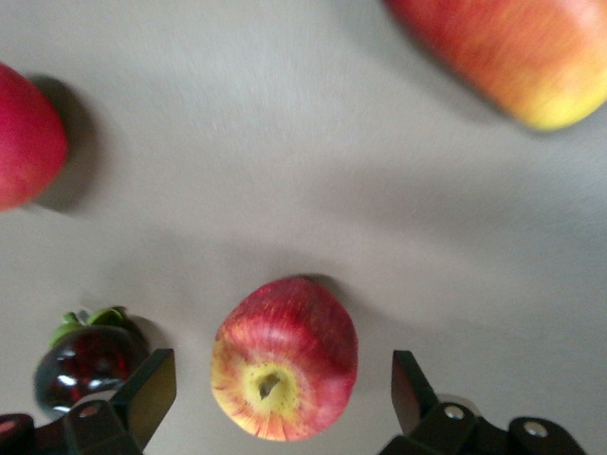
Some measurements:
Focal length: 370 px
Input: Which way would a fan aimed from the red apple at (285, 357) at the red-yellow mango at (511, 53) push the air, right or left as seen by the camera?
Output: Right
Input: When swapping the red apple at (285, 357) and the larger pinkish-red fruit at (25, 136), which object travels toward the left of the frame: the larger pinkish-red fruit at (25, 136) or the red apple at (285, 357)?
Output: The red apple
Input: If the camera pans steadily, which direction, right or left, makes the larger pinkish-red fruit at (25, 136) drop out of view soonest?
Output: Right
